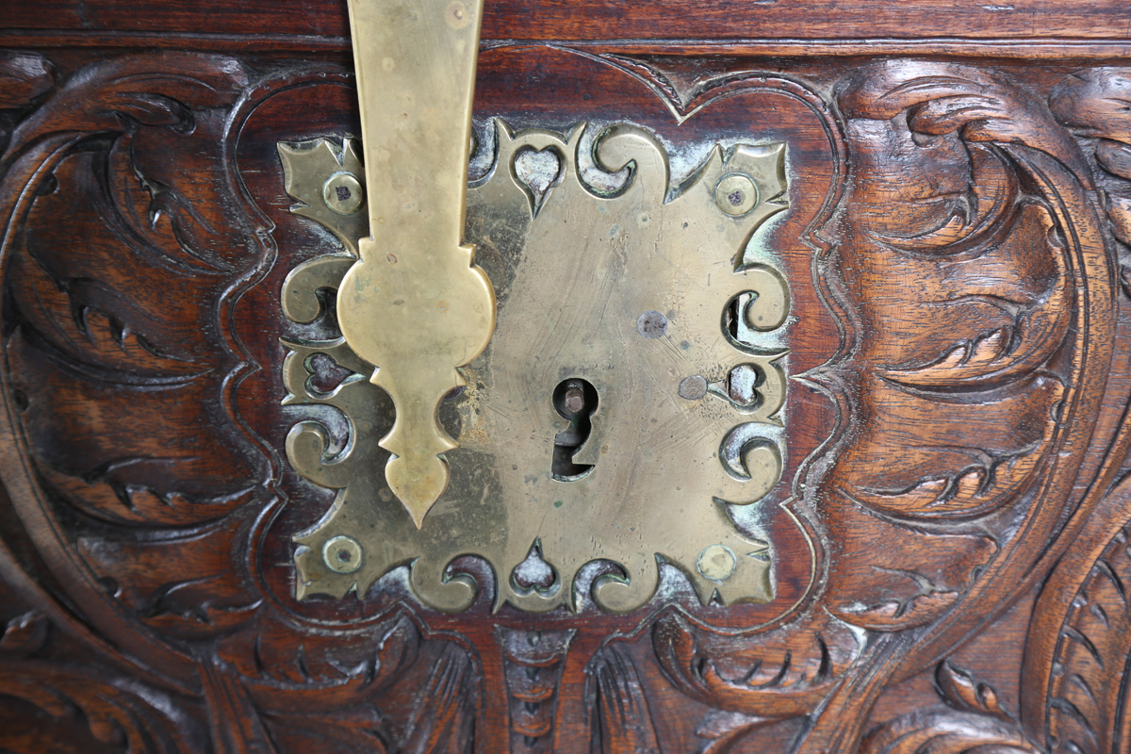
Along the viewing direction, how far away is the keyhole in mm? 276 millimeters
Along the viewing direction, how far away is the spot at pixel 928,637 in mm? 286 millimeters
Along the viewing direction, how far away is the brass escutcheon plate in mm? 270 millimeters
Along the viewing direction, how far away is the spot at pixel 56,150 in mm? 252 millimeters
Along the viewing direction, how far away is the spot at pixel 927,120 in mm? 254 millimeters
